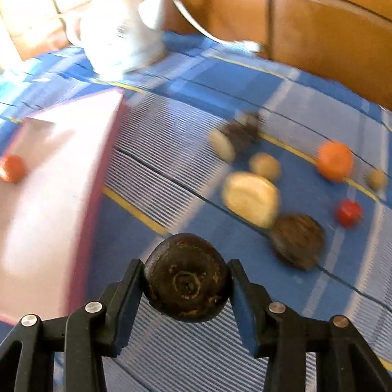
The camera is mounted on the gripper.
Find the true width of the dark round fruit near (186, 276).
Answer:
About 4.0 cm
whats closer to the camera the dark round fruit near (186, 276) or the pink-rimmed tray near (95, 183)
Answer:
The dark round fruit
